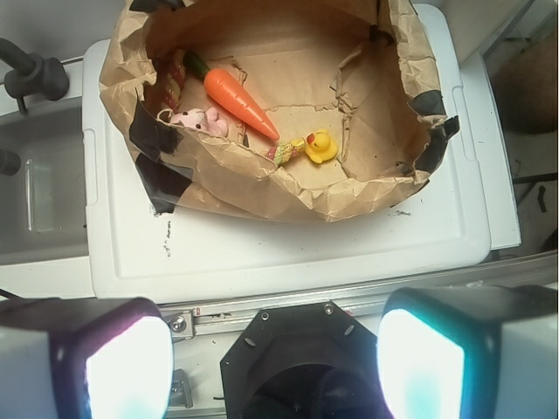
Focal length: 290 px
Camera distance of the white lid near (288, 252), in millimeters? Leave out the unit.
288
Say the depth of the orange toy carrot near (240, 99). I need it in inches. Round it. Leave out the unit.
11
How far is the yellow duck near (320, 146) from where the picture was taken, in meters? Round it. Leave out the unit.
0.28
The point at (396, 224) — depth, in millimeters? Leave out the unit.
288
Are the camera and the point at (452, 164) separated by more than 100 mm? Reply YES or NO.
YES.
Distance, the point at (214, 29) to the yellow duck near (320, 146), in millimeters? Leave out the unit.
171
